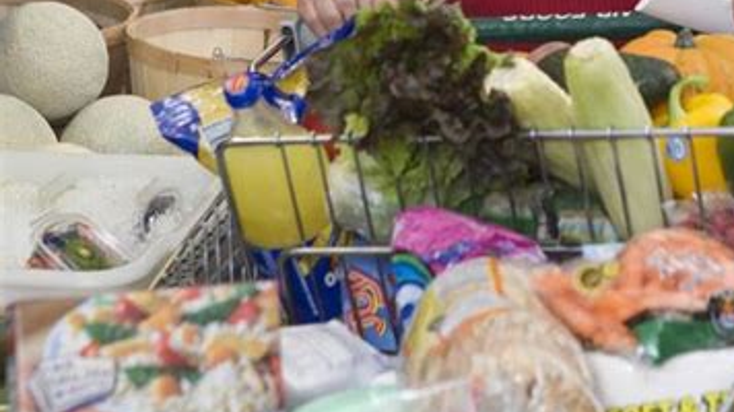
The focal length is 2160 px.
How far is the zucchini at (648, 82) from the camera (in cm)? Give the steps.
Edges: (625, 52), (656, 112)
Real size ≈ 5.8 cm
Apparent size = √((656 - 625)² + (112 - 52)²) = 68 px
Distance = focal length × real size / apparent size = 2160 × 5.8 / 68 = 184.2 cm
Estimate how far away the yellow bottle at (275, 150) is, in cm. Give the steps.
Edges: (254, 71), (271, 252)
Real size ≈ 15.7 cm
Apparent size = √((271 - 254)² + (252 - 71)²) = 182 px
Distance = focal length × real size / apparent size = 2160 × 15.7 / 182 = 186.3 cm
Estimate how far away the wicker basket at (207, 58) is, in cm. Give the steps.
Edges: (125, 47), (290, 19)
Real size ≈ 26.7 cm
Apparent size = √((290 - 125)² + (47 - 19)²) = 167 px
Distance = focal length × real size / apparent size = 2160 × 26.7 / 167 = 345.3 cm
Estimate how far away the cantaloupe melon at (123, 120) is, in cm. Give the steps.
Edges: (63, 142), (169, 143)
Real size ≈ 15.2 cm
Apparent size = √((169 - 63)² + (143 - 142)²) = 106 px
Distance = focal length × real size / apparent size = 2160 × 15.2 / 106 = 309.7 cm
